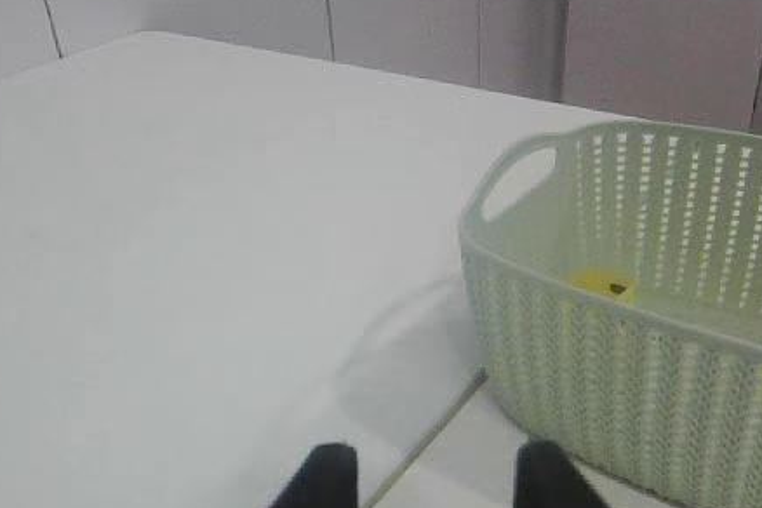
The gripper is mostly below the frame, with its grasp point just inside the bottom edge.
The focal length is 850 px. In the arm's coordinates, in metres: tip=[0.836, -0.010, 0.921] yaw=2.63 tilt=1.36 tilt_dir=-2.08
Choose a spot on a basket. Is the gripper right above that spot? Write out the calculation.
Basket: pixel (698, 414)
Where the gripper would land: below the picture
Error right in the picture ≈ 0.088 m
Error up in the picture ≈ 0.133 m
Picture right, in the arm's axes = (cos(yaw), sin(yaw)) = (cos(2.63), sin(2.63)) = (-0.872, 0.490)
Picture up, in the arm's axes = (-sin(yaw), cos(yaw)) = (-0.490, -0.872)
Move = error right × picture right + error up × picture up = 0.088 × (-0.872, 0.490) + 0.133 × (-0.490, -0.872) = (-0.142, -0.073) m
Target = tip + move = (0.836, -0.010) + (-0.142, -0.073) = (0.694, -0.083) m
Distance to move = √((-0.142)² + (-0.073)²) = 0.160 m
Lined up (within 0.02 m)? 0.160 ≥ 0.02, so no
